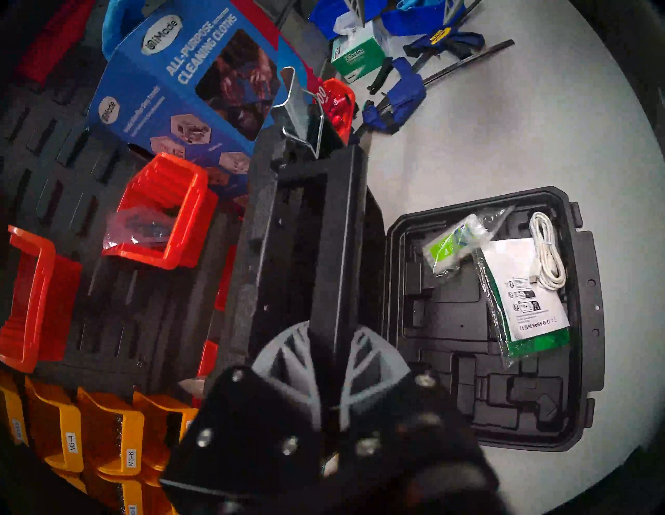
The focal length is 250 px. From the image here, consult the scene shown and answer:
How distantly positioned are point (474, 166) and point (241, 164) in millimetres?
323

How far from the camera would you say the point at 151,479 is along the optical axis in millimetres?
243

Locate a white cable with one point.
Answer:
(547,258)

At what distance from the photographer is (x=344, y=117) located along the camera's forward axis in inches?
15.25

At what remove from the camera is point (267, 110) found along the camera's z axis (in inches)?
10.22

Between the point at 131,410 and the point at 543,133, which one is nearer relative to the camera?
the point at 131,410

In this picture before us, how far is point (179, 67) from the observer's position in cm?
17.8

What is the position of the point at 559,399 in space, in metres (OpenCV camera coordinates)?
(0.223, 0.138, 0.197)

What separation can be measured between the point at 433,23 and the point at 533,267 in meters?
0.564

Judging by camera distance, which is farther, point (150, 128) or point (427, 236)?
point (427, 236)

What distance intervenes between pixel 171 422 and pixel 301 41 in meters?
0.781

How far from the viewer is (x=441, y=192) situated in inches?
14.79

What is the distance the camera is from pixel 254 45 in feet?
0.785

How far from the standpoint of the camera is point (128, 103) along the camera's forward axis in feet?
0.624

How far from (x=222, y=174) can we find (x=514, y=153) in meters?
0.393

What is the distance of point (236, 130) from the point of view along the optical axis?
9.10 inches

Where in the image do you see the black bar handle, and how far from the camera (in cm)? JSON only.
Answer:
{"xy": [336, 244], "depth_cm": 11.0}

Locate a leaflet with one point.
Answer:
(521, 288)

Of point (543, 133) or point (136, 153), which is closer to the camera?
point (136, 153)

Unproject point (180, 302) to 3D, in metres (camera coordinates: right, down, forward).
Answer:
(-0.226, 0.066, 0.359)
